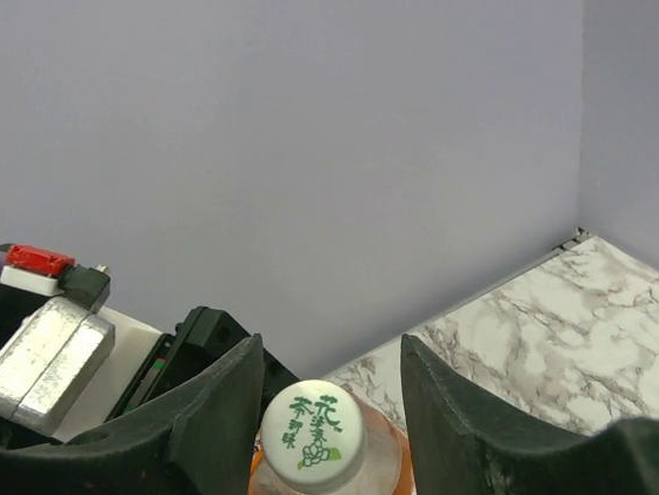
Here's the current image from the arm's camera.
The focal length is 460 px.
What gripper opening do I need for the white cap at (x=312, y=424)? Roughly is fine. Approx. 3 cm.
